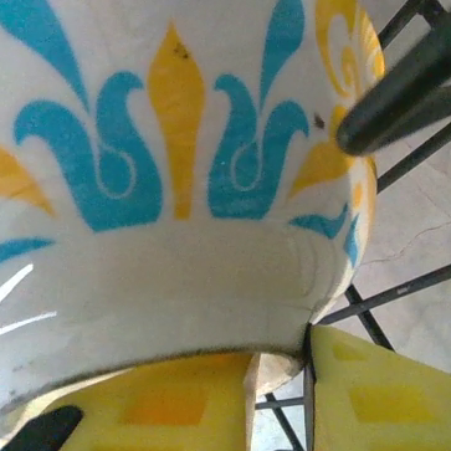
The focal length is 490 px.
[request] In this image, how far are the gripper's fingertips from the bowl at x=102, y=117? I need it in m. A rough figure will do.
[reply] 0.06
